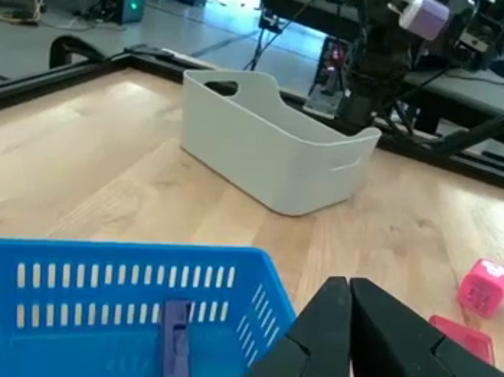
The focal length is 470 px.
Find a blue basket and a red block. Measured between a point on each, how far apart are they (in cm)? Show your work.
Blue basket: at (51, 328), depth ~ 25.8 cm
Red block: at (483, 287), depth ~ 39.3 cm
Offset in the image plane ~ 29.2 cm
Depth offset = 39.3 - 25.8 = 13.5 cm
Distance = sqrt(offset in the image plane**2 + depth offset**2) = sqrt(29.2**2 + 13.5**2) = 32.2 cm
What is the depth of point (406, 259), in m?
0.450
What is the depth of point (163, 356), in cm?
23.9
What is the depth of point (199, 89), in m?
0.475
